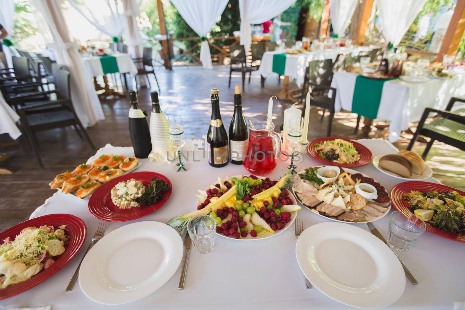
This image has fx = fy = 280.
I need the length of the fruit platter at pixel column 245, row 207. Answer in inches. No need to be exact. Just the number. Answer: 15
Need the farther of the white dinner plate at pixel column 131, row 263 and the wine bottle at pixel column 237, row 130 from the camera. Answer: wine bottle
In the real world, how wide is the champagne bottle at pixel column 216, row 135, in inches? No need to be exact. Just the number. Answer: 3
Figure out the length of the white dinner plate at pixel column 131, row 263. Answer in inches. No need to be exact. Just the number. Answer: 11
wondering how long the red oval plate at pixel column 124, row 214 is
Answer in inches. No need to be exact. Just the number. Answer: 10
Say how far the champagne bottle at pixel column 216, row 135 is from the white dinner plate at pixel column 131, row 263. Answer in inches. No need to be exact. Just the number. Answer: 20
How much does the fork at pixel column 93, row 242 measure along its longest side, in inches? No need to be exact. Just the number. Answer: 8
